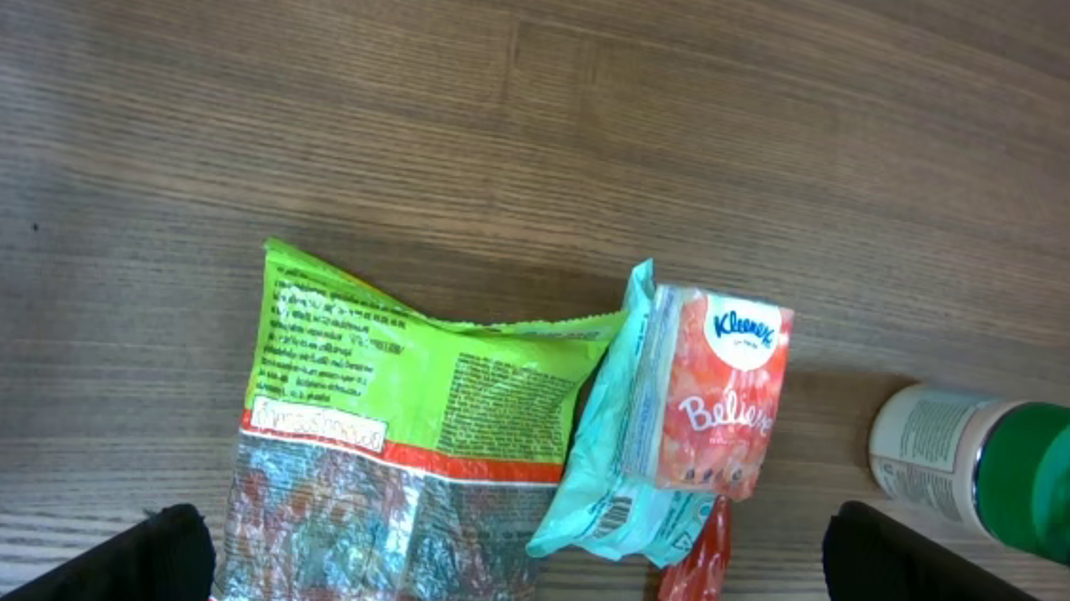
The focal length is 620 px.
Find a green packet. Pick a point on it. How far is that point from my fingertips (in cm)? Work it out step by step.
Where the fingertips would meet: pixel (515, 537), depth ≈ 9.5 cm
Green packet: pixel (408, 410), depth ≈ 23.1 cm
Ahead = object depth − fingertip depth = 23.1 − 9.5 = 13.6 cm
Right of the fingertips ≈ -4.1 cm
Down from the fingertips ≈ 0.0 cm
Distance = √(ahead² + right² + down²) = √(13.6² + (-4.1)² + 0.0²) = 14.2 cm
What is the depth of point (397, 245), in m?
0.255
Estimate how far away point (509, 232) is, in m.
0.267
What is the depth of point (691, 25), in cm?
28.6
